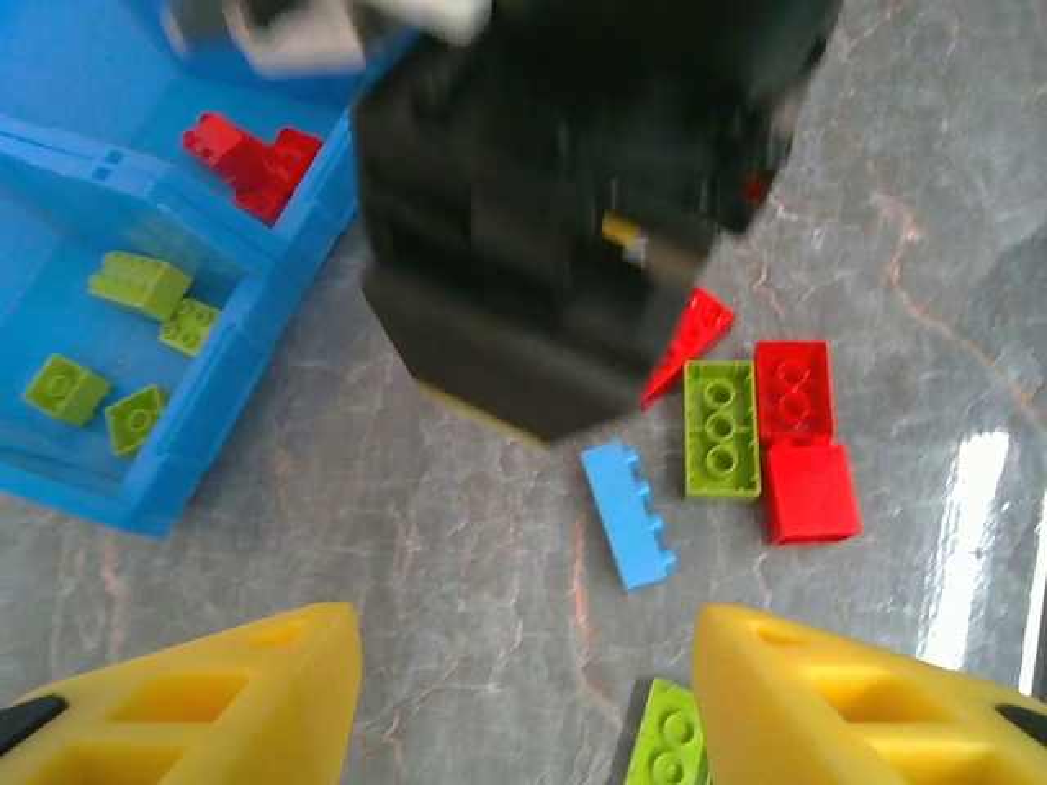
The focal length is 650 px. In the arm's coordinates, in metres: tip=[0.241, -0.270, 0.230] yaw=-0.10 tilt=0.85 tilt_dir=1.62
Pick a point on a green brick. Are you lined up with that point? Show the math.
Green brick: at (722, 442)
Going straight down, the gripper lands at: (607, 647)
Error right in the picture ≈ 0.058 m
Error up in the picture ≈ 0.088 m
Picture right, in the arm's axes = (cos(yaw), sin(yaw)) = (cos(-0.10), sin(-0.10)) = (0.995, -0.100)
Picture up, in the arm's axes = (-sin(yaw), cos(yaw)) = (0.100, 0.995)
Move = error right · picture right + error up · picture up = 0.058 · (0.995, -0.100) + 0.088 · (0.100, 0.995) = (0.067, 0.082) m
New position = tip + move = (0.241, -0.270) + (0.067, 0.082) = (0.308, -0.188) m
Distance to move = √(0.067² + 0.082²) = 0.106 m
Lined up (within 0.02 m)? 0.106 ≥ 0.02, so no
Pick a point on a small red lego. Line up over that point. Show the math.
Small red lego: at (707, 319)
Going straight down, the gripper lands at: (607, 647)
Error right in the picture ≈ 0.058 m
Error up in the picture ≈ 0.151 m
Picture right, in the arm's axes = (cos(yaw), sin(yaw)) = (cos(-0.10), sin(-0.10)) = (0.995, -0.100)
Picture up, in the arm's axes = (-sin(yaw), cos(yaw)) = (0.100, 0.995)
Move = error right · picture right + error up · picture up = 0.058 · (0.995, -0.100) + 0.151 · (0.100, 0.995) = (0.073, 0.144) m
New position = tip + move = (0.241, -0.270) + (0.073, 0.144) = (0.314, -0.126) m
Distance to move = √(0.073² + 0.144²) = 0.161 m
Already lined up (within 0.02 m)? 0.161 ≥ 0.02, so no
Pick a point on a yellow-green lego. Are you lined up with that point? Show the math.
Yellow-green lego: at (148, 285)
Going straight down, the gripper lands at: (607, 647)
Error right in the picture ≈ -0.257 m
Error up in the picture ≈ 0.199 m
Picture right, in the arm's axes = (cos(yaw), sin(yaw)) = (cos(-0.10), sin(-0.10)) = (0.995, -0.100)
Picture up, in the arm's axes = (-sin(yaw), cos(yaw)) = (0.100, 0.995)
Move = error right · picture right + error up · picture up = -0.257 · (0.995, -0.100) + 0.199 · (0.100, 0.995) = (-0.236, 0.224) m
New position = tip + move = (0.241, -0.270) + (-0.236, 0.224) = (0.005, -0.046) m
Distance to move = √((-0.236)² + 0.224²) = 0.325 m
Lined up (within 0.02 m)? 0.325 ≥ 0.02, so no
